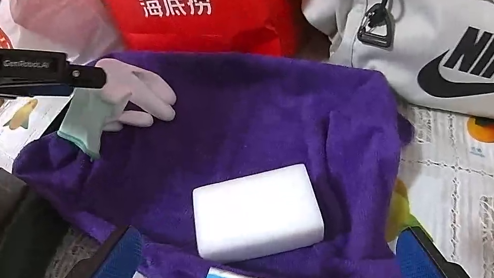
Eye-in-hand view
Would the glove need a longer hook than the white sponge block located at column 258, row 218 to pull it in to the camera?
yes
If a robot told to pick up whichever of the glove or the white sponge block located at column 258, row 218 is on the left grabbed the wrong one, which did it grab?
the white sponge block
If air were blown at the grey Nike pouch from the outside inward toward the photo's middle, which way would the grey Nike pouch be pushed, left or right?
left
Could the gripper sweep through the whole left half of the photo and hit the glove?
yes
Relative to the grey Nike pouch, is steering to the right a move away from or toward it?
toward
